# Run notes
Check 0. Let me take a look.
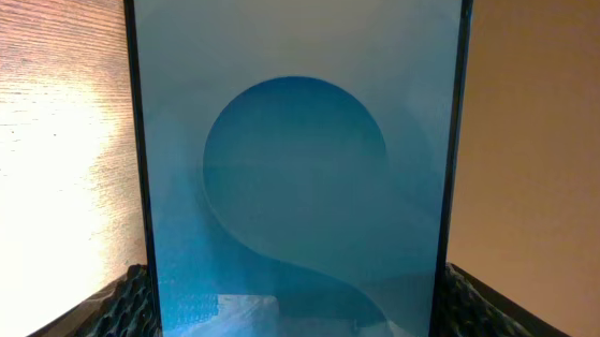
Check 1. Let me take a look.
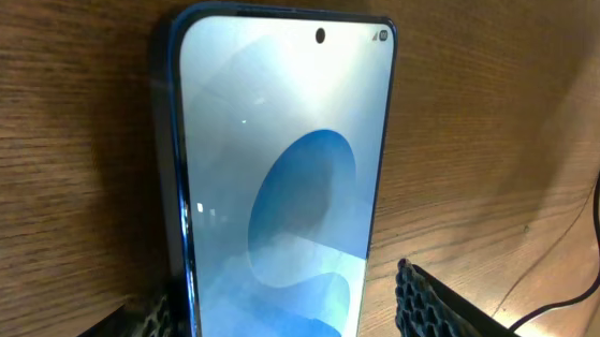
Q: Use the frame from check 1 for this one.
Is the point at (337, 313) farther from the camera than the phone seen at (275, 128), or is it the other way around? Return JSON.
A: {"value": "point at (337, 313)"}
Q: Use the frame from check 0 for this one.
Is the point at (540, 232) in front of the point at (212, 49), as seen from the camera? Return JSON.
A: {"value": false}
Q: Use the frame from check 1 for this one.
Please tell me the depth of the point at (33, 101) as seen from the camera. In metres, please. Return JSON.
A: {"value_m": 0.065}
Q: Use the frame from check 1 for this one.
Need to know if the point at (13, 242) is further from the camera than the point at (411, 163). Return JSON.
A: {"value": false}
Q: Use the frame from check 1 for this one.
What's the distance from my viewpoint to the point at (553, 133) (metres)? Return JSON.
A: {"value_m": 0.239}
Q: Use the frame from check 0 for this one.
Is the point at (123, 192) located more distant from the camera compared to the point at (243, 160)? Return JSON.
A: {"value": true}
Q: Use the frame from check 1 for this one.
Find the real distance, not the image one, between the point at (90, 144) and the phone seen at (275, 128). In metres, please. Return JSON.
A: {"value_m": 0.040}
